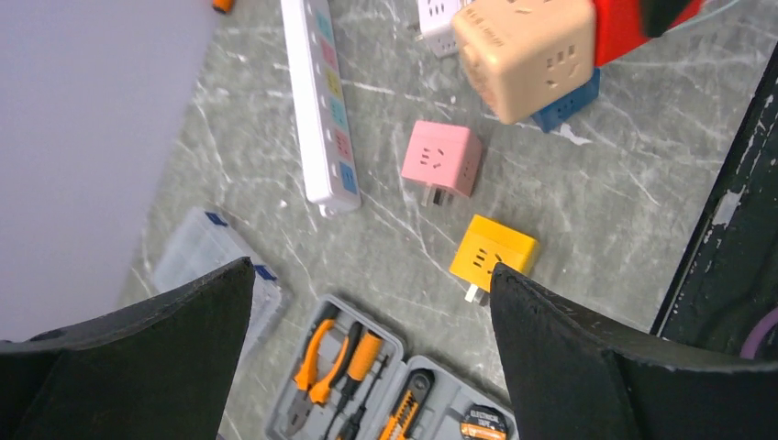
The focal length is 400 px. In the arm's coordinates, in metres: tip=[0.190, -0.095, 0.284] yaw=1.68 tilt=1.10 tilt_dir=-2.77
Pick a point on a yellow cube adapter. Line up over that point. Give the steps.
Yellow cube adapter: at (493, 245)
Going straight down, the gripper lands at: (505, 279)
Offset right in the picture ≈ 0.001 m
Offset up in the picture ≈ 0.029 m
Picture right, in the arm's axes = (cos(yaw), sin(yaw)) = (cos(1.68), sin(1.68)) = (-0.109, 0.994)
Picture up, in the arm's axes = (-sin(yaw), cos(yaw)) = (-0.994, -0.109)
Move = offset right × picture right + offset up × picture up = 0.001 × (-0.109, 0.994) + 0.029 × (-0.994, -0.109) = (-0.029, -0.002) m
Goal = tip + move = (0.190, -0.095) + (-0.029, -0.002) = (0.161, -0.097) m
Distance to move = √((-0.029)² + (-0.002)²) = 0.029 m
Already lined up (within 0.02 m)? 0.029 ≥ 0.02, so no
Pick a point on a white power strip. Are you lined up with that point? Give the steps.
White power strip: at (316, 91)
Going straight down, the gripper lands at: (505, 279)
Offset right in the picture ≈ -0.183 m
Offset up in the picture ≈ 0.204 m
Picture right, in the arm's axes = (cos(yaw), sin(yaw)) = (cos(1.68), sin(1.68)) = (-0.109, 0.994)
Picture up, in the arm's axes = (-sin(yaw), cos(yaw)) = (-0.994, -0.109)
Move = offset right × picture right + offset up × picture up = -0.183 × (-0.109, 0.994) + 0.204 × (-0.994, -0.109) = (-0.183, -0.204) m
Goal = tip + move = (0.190, -0.095) + (-0.183, -0.204) = (0.007, -0.299) m
Distance to move = √((-0.183)² + (-0.204)²) = 0.274 m
Lined up (within 0.02 m)? 0.274 ≥ 0.02, so no
